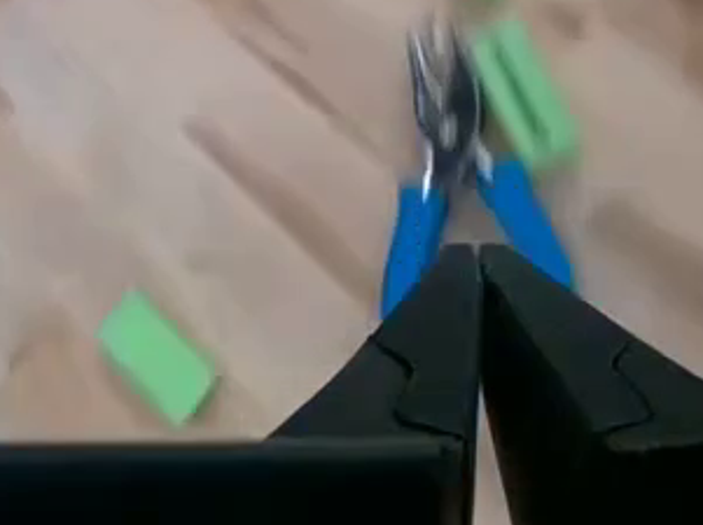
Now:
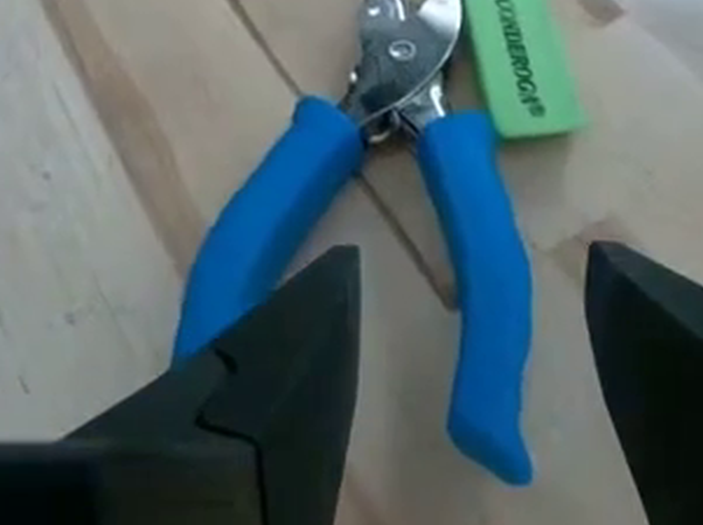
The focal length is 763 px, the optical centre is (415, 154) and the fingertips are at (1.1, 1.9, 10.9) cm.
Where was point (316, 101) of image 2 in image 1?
[410, 182]
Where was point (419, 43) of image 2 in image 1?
[457, 116]
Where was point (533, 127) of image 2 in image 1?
[546, 153]
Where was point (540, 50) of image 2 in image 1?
[535, 86]
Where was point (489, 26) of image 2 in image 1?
[497, 83]
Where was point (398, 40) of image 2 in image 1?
[443, 120]
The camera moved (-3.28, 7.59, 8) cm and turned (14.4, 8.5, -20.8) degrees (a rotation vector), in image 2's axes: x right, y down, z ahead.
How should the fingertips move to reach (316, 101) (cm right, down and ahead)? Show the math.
Match in image 1: (410, 182)
Lens distortion: small
Corrected for the turn = (410, 182) rotated by (-14.4, -8.5, 20.8) degrees = (249, 353)
Shift in y = 353 - 101 = 252 px
Pixels from centre = 353 - 154 = 199 px
Depth = (focal length * move down - pixels from centre * move ahead) / shift = (763 * 7.59 - 199 * 8) / 252 = (5791.17 - 1592) / 252 = 4199.17 / 252 = 16.7 cm
Right of the camera = (x - centre x) * depth / focal length = (316 - 415) * 16.7 / 763 = -2.2 cm
Down from the camera = (y - centre y) * depth / focal length = (101 - 154) * 16.7 / 763 = -1.2 cm
From the fingertips = (right, down, depth) - fingertips = (-2.2, -1.2, 16.7) - (1.1, 1.9, 10.9) = (-3.3, -3.1, 5.8) cm
If I closed now, would that point be between the fingertips? no
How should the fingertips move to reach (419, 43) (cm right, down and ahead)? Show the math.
Match in image 1: (457, 116)
Lens distortion: small
Corrected for the turn = (457, 116) rotated by (-14.4, -8.5, 20.8) degrees = (321, 303)
Shift in y = 303 - 43 = 260 px
Pixels from centre = 303 - 154 = 149 px
Depth = (focal length * move down - pixels from centre * move ahead) / shift = (763 * 7.59 - 149 * 8) / 260 = (5791.17 - 1192) / 260 = 4599.17 / 260 = 17.7 cm
Right of the camera = (x - centre x) * depth / focal length = (419 - 415) * 17.7 / 763 = 0.1 cm
Down from the camera = (y - centre y) * depth / focal length = (43 - 154) * 17.7 / 763 = -2.6 cm
From the fingertips = (right, down, depth) - fingertips = (0.1, -2.6, 17.7) - (1.1, 1.9, 10.9) = (-1.0, -4.5, 6.8) cm
If I closed now, would that point be between the fingertips? no
